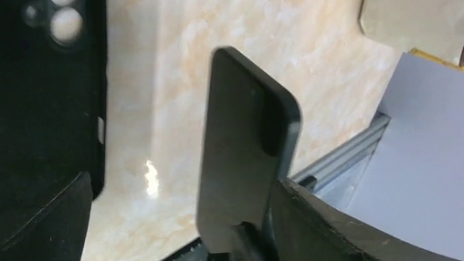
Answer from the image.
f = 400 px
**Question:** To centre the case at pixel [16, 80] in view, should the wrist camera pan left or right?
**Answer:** Left.

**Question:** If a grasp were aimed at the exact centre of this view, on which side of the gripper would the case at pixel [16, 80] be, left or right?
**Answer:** Left.

